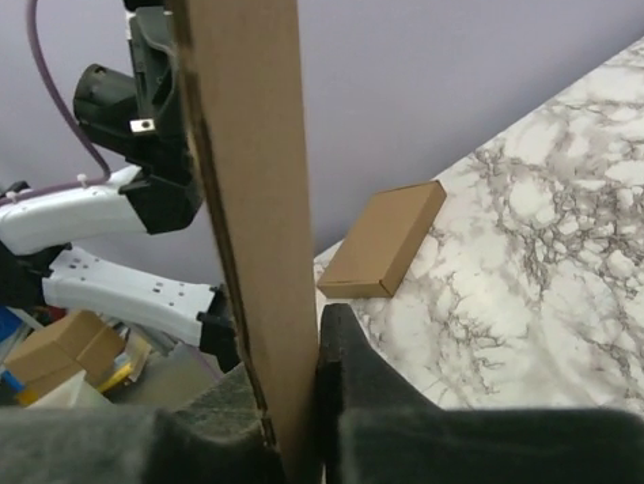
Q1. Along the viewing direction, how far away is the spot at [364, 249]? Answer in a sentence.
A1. In camera coordinates, the spot at [364, 249] has a depth of 30.8 in.

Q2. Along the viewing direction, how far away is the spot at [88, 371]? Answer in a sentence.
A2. In camera coordinates, the spot at [88, 371] has a depth of 36.8 in.

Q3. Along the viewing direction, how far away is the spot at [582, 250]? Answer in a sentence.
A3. In camera coordinates, the spot at [582, 250] has a depth of 22.1 in.

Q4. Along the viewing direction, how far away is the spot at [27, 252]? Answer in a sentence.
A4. In camera coordinates, the spot at [27, 252] has a depth of 24.2 in.

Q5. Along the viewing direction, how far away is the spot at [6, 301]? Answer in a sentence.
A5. In camera coordinates, the spot at [6, 301] has a depth of 25.5 in.

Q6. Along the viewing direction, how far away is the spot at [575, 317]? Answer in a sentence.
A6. In camera coordinates, the spot at [575, 317] has a depth of 19.9 in.

